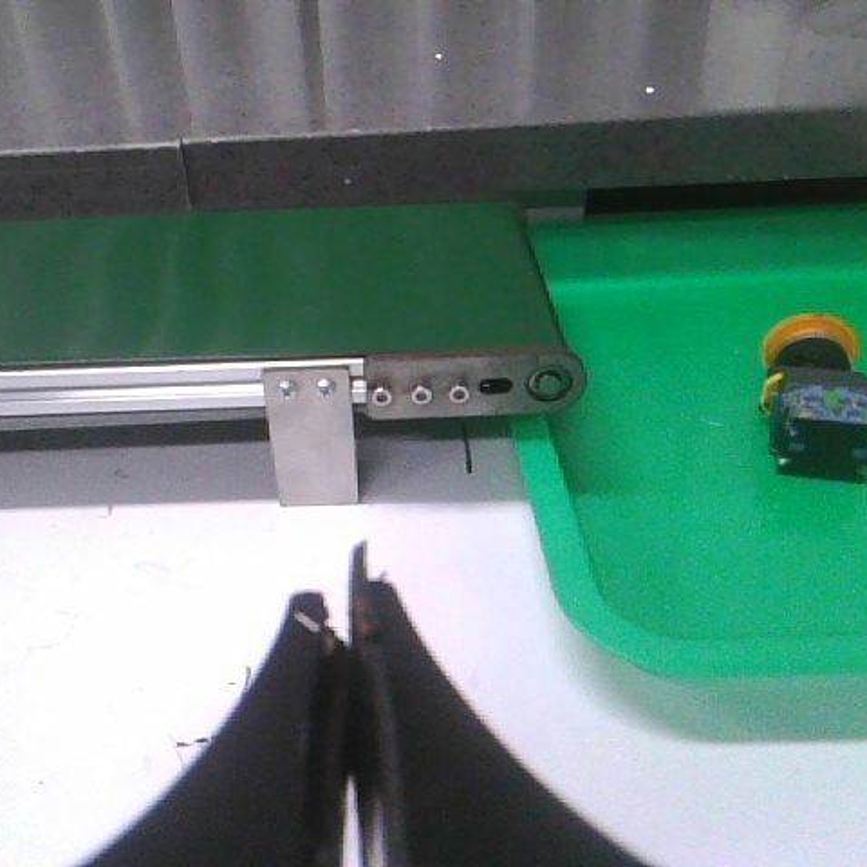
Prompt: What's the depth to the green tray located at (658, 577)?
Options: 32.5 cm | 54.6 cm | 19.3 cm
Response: 32.5 cm

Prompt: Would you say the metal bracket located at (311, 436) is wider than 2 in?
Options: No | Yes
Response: No

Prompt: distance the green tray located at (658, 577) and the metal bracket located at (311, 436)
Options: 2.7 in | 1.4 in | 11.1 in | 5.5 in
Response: 5.5 in

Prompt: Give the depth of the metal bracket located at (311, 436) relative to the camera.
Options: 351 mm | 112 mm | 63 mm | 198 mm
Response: 351 mm

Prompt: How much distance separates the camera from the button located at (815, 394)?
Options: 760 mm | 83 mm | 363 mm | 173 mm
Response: 363 mm

